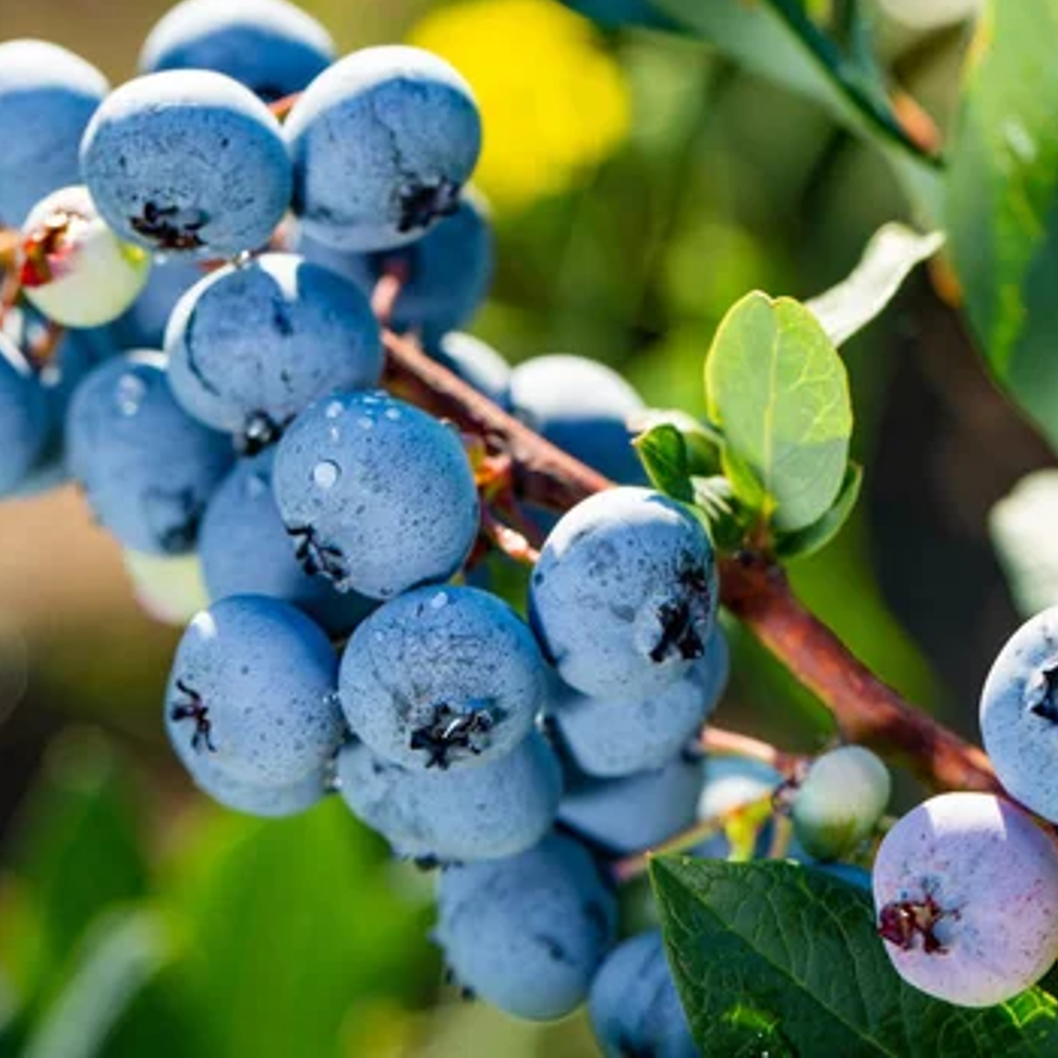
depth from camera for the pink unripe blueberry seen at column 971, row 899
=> It's roughly 18 cm from the lens.
